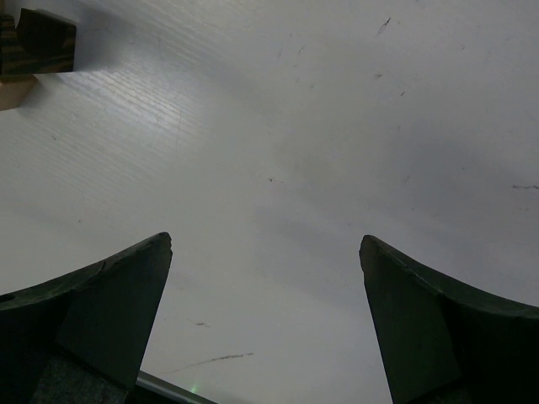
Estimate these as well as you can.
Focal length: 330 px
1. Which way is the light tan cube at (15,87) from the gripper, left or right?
left
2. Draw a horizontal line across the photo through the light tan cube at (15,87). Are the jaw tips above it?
no
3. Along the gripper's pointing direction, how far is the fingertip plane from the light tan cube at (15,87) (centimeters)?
11.0
